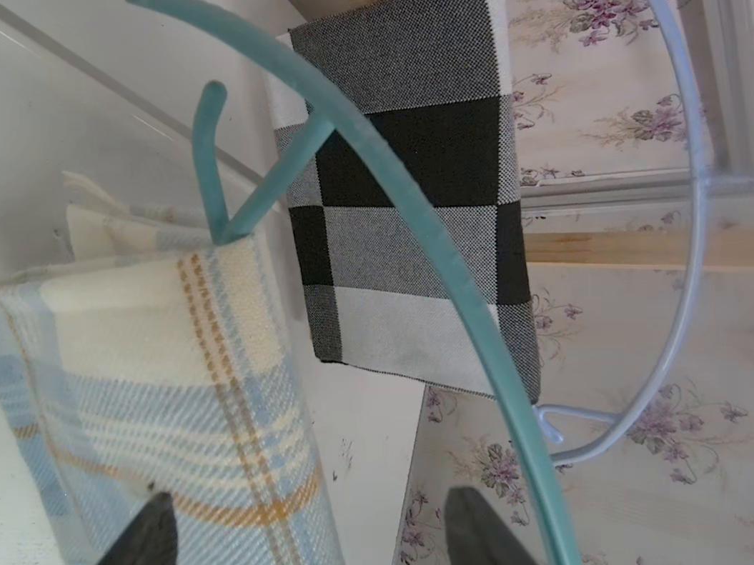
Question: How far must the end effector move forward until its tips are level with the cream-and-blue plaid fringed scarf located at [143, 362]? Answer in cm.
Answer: 5.3 cm

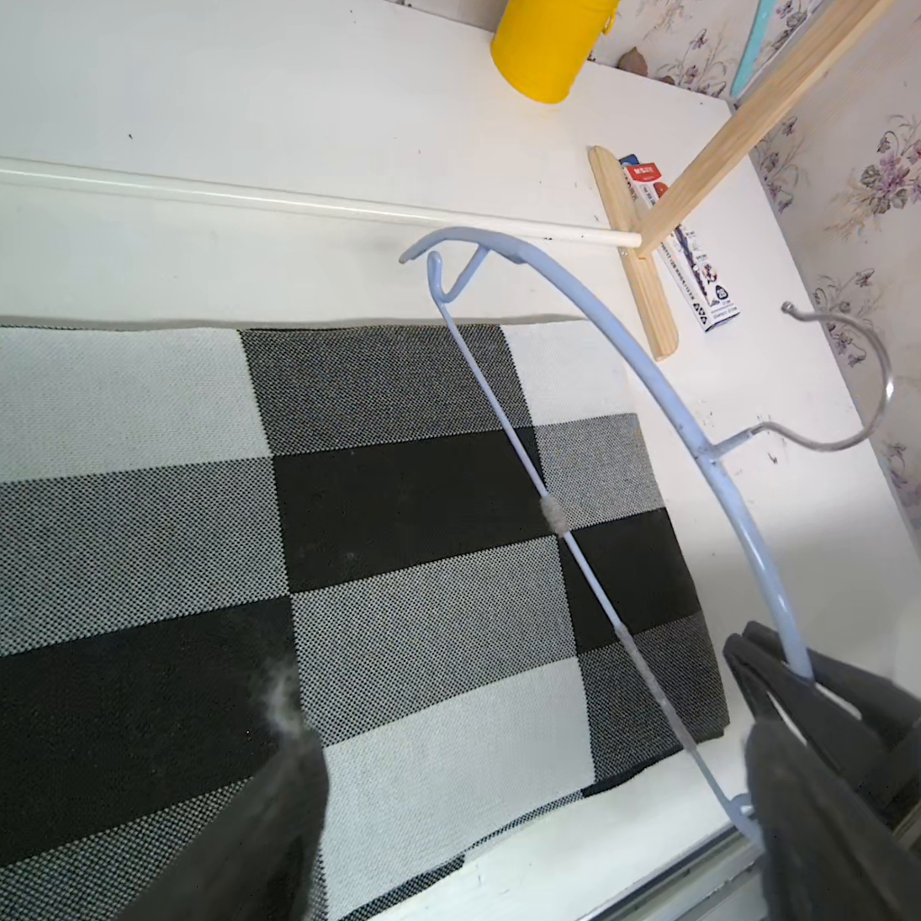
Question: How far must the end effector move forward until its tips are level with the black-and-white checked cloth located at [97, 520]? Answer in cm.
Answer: 16.3 cm

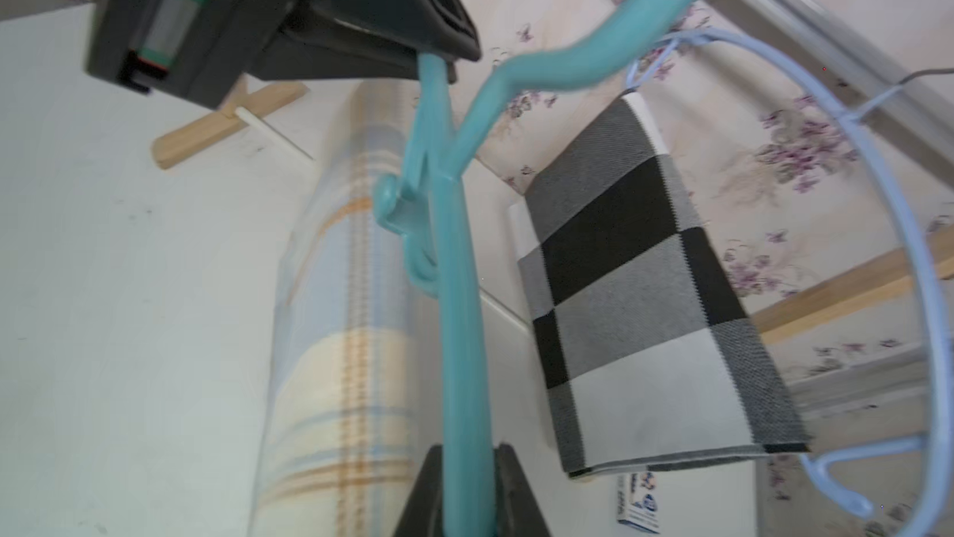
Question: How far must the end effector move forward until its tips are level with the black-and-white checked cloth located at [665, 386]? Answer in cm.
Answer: 16.7 cm

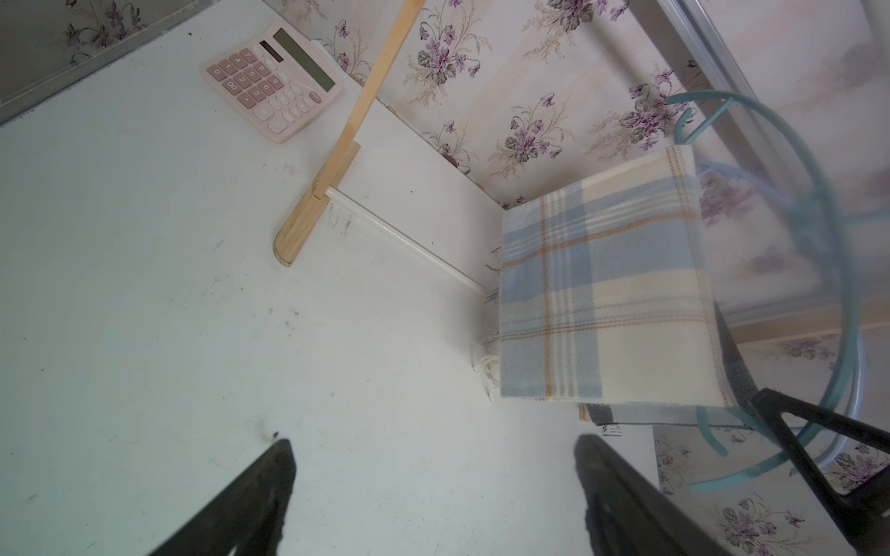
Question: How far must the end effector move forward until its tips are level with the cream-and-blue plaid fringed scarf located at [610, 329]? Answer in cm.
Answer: 19.6 cm

